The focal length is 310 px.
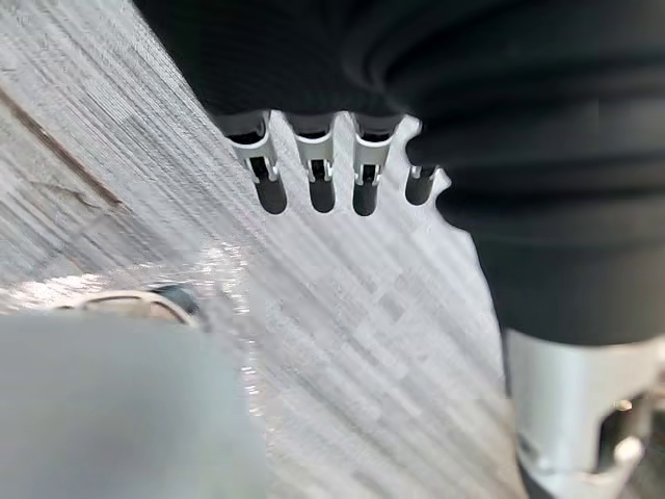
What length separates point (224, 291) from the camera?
1.839 ft

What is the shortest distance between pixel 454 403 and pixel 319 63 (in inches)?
33.46

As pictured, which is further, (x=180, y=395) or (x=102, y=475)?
(x=180, y=395)

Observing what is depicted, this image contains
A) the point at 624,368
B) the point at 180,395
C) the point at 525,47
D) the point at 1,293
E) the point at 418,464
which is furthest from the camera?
the point at 418,464

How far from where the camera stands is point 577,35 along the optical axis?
41mm

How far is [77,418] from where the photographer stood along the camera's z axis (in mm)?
137

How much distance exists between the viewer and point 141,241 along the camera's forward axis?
51.0 centimetres

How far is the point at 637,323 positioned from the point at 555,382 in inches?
0.97

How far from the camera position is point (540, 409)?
89 millimetres

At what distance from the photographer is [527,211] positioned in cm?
6.1

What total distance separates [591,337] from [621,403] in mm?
28

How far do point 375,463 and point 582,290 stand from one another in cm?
75.9

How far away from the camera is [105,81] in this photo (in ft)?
1.573

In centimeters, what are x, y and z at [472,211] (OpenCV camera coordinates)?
(3.0, -1.1, 7.2)

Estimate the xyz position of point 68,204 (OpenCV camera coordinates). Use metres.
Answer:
(-0.411, -0.083, 0.474)

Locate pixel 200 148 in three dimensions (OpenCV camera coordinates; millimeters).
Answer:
(-239, -187, 533)

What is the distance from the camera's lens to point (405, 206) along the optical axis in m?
0.695

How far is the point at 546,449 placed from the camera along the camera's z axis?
0.095 m

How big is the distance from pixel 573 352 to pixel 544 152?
0.051 metres

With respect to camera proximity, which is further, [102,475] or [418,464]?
[418,464]

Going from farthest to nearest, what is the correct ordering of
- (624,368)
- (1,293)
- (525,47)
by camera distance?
(1,293) → (624,368) → (525,47)

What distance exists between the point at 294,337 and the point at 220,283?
0.567 feet

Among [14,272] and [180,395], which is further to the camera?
[14,272]
